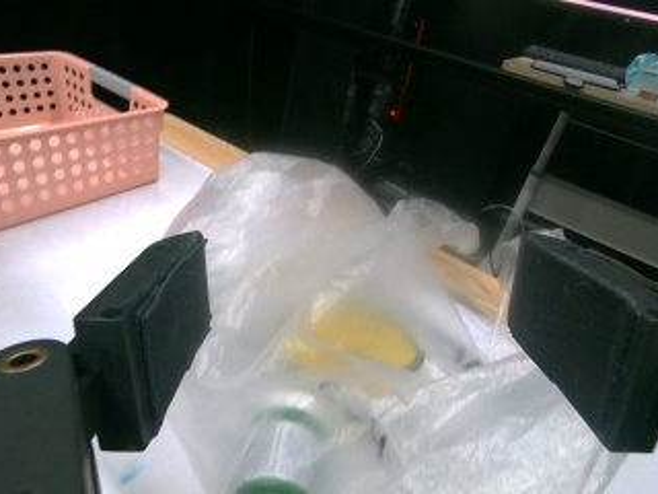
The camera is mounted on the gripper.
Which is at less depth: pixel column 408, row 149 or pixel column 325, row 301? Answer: Pixel column 325, row 301.
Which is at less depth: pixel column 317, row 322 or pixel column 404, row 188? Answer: Pixel column 317, row 322.
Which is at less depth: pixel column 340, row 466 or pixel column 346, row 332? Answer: Pixel column 340, row 466.
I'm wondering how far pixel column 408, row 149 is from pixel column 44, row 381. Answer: Approximately 2.088 m.
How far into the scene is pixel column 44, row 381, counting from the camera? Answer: Approximately 0.060 m.
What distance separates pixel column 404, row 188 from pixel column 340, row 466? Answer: Approximately 1.920 m.
